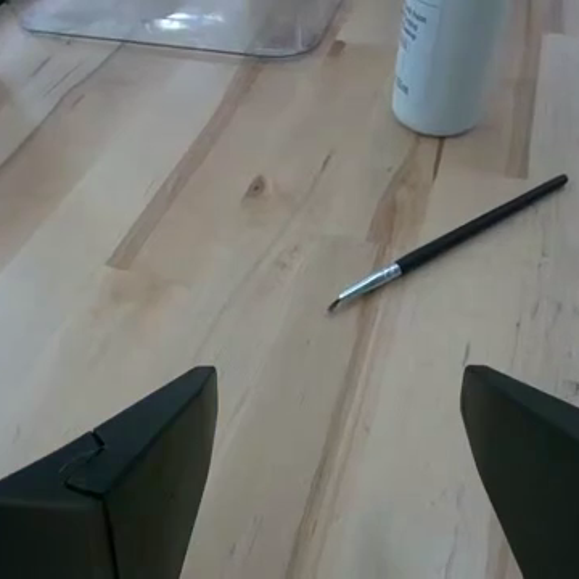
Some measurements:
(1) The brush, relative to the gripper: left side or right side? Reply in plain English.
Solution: The brush? right.
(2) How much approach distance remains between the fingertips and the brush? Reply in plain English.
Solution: Around 12.0 centimetres forward.
